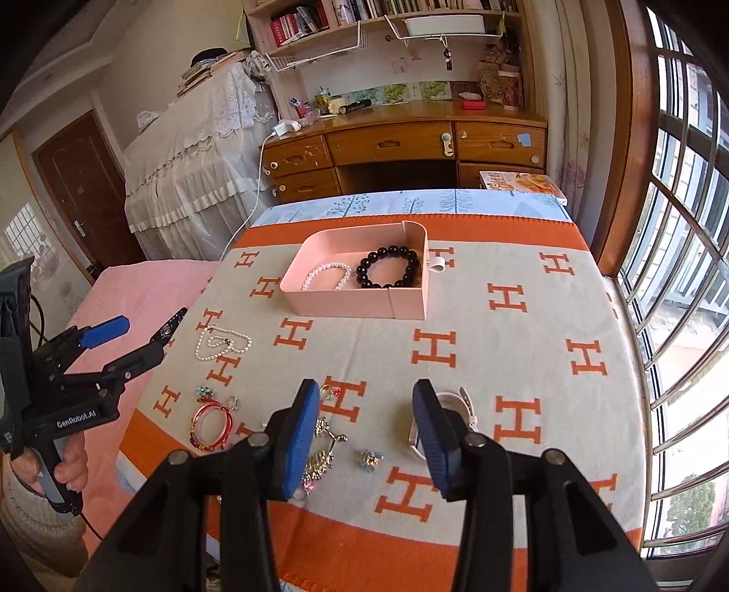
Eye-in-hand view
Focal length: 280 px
Can you estimate how far the spot at 232,232 is from the spot at 549,436 in centimeters?
158.3 cm.
The spot at 275,430 is less than 5 cm from camera, true? Reply YES or NO.
NO.
At what distance from the camera does the spot at 513,338 appear in centimeters?
26.6 cm.
Which is closer to the camera if you compare the spot at 549,436 and the spot at 250,141?
The spot at 549,436.
